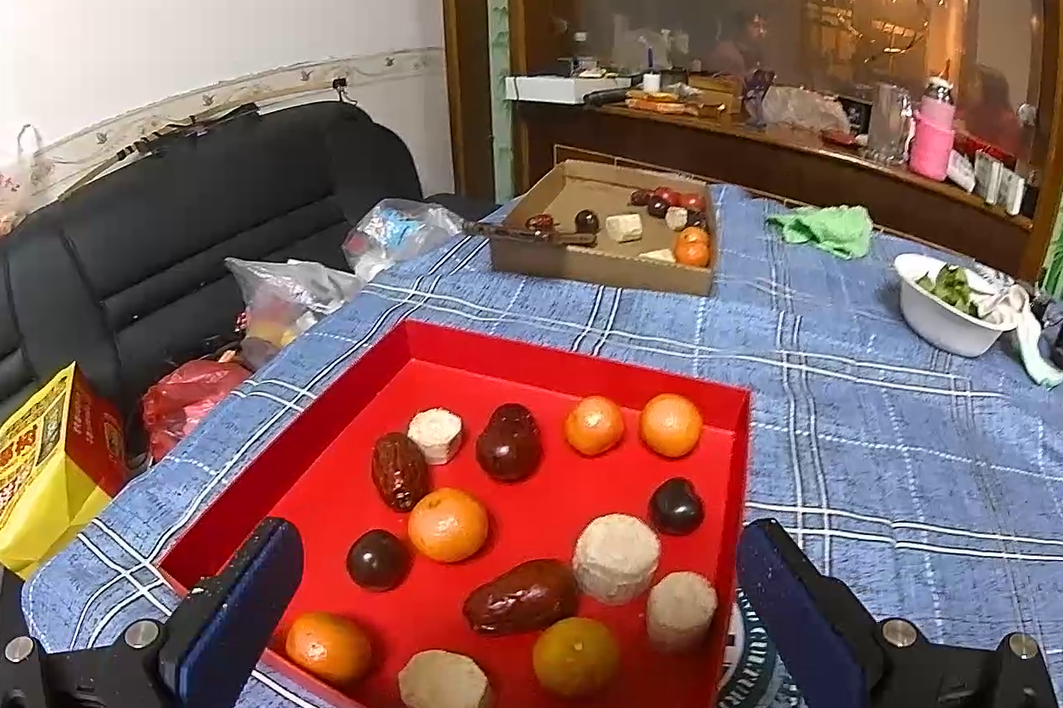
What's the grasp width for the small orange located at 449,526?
Approximately 34 mm.

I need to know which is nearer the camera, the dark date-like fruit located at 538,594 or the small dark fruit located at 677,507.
The dark date-like fruit.

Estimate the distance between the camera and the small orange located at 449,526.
Approximately 216 mm.

